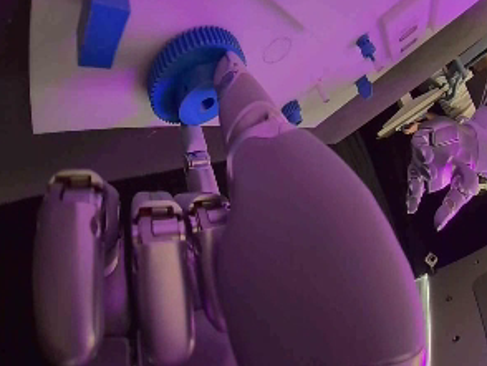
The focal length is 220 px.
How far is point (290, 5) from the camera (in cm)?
10.4
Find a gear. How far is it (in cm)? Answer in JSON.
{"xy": [191, 75], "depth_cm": 10.9}
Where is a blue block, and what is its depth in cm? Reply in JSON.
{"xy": [105, 14], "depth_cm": 5.0}
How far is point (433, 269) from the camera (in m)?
2.065
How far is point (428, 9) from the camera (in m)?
0.164
